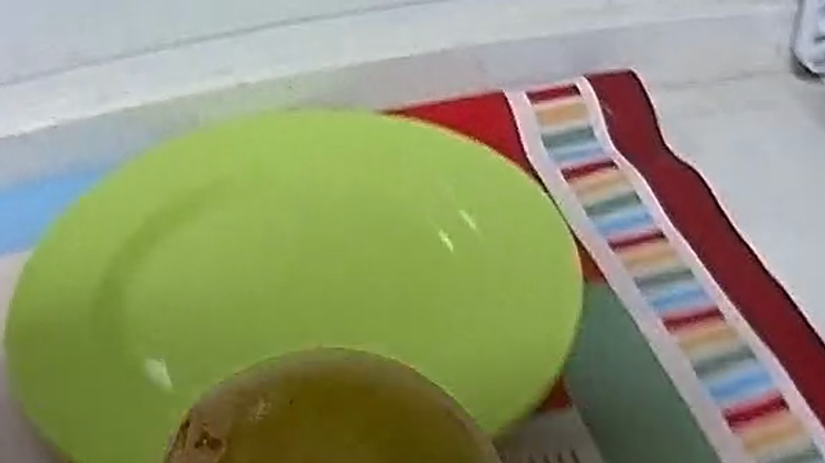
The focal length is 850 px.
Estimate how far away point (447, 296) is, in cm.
31.9
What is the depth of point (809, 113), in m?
0.42
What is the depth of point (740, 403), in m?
0.27
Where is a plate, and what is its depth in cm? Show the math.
Position in the image: (241, 245)
Endpoints: (6, 327), (574, 244)
Size in the image = √((574 - 6)² + (327 - 244)²) = 574 px
Actual size ≈ 22.2 cm
Depth = focal length × actual size / size in the image = 850 × 22.2 / 574 = 32.9 cm
